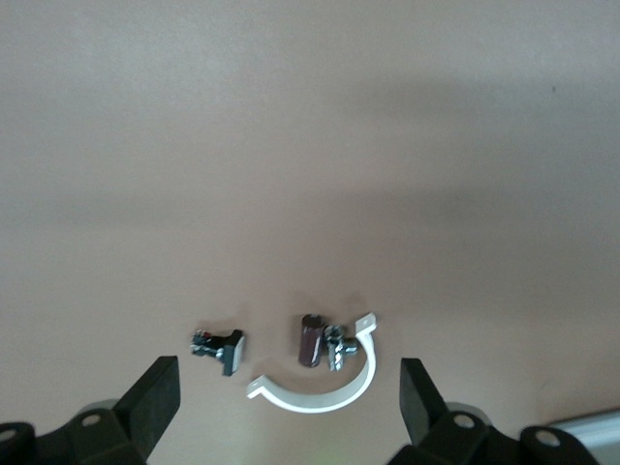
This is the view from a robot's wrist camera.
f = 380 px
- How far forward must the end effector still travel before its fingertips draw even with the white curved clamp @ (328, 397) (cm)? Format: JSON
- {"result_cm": 33.1}
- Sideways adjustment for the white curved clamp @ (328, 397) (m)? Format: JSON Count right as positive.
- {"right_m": 0.031}
